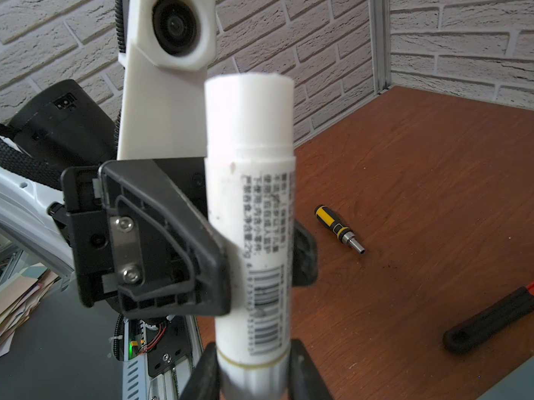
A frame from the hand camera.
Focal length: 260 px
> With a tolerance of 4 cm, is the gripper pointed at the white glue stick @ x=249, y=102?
No
